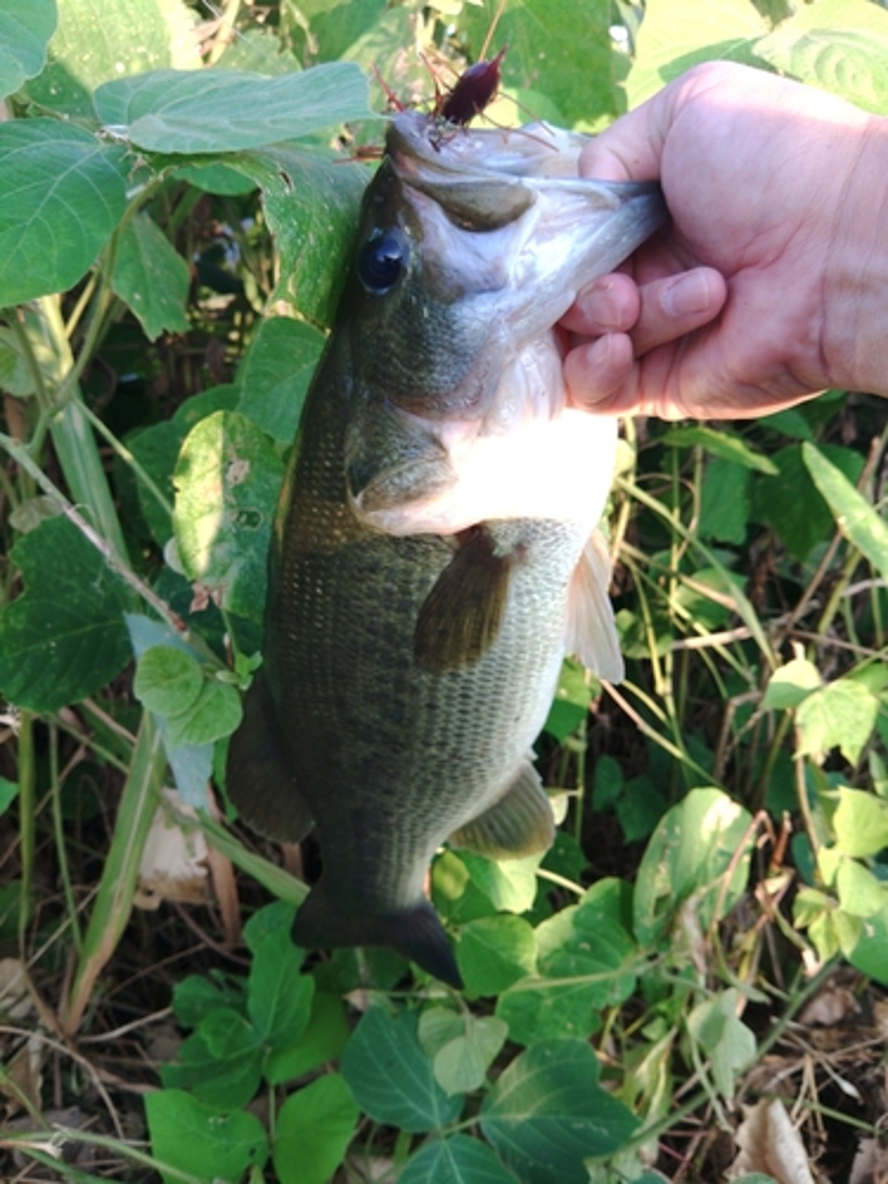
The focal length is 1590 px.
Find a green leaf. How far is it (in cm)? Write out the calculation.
Position in the image: (230, 107)
Edge pixels: (98, 114), (365, 98)
Size in pixels = √((365 - 98)² + (114 - 98)²) = 267 px
Actual size ≈ 8.5 cm
Depth = focal length × actual size / size in pixels = 1590 × 8.5 / 267 = 50.6 cm
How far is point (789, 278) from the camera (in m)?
0.558
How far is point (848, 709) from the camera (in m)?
0.717
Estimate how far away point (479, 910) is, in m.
0.736
